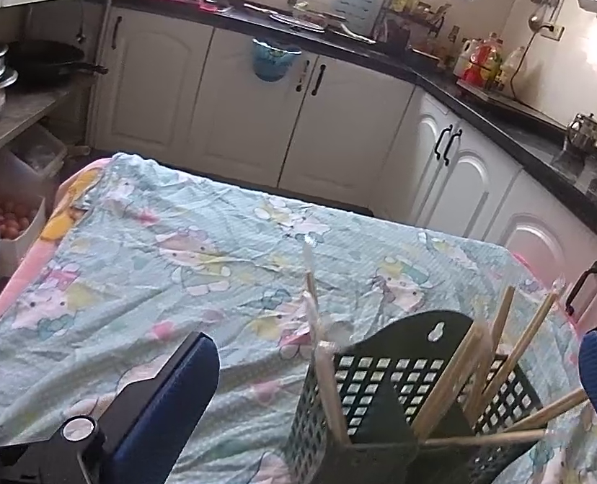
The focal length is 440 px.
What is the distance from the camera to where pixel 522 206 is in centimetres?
94.2

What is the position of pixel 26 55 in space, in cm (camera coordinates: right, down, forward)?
(-99.2, -61.1, 124.3)

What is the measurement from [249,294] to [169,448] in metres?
0.423

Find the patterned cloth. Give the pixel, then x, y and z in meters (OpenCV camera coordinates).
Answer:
[163,278], at (-0.156, 0.042, 0.493)

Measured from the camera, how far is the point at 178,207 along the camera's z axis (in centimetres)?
62.2

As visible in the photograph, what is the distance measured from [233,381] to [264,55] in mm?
1314

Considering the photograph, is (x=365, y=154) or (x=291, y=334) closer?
(x=291, y=334)

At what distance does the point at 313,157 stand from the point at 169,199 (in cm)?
123.9

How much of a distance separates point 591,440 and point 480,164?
89.4 centimetres

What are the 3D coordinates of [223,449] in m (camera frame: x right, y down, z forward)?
(-0.068, 0.169, 0.335)

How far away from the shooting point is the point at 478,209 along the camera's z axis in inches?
44.13

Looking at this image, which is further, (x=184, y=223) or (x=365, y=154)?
(x=365, y=154)

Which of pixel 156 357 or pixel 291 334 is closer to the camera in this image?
pixel 156 357

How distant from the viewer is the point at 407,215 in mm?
1577

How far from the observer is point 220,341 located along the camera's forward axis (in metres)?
0.437

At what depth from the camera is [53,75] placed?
4.151ft

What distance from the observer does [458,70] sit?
1.868 m

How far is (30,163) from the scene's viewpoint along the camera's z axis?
45.39 inches

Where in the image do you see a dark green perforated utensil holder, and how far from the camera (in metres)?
(394, 422), 0.290 metres
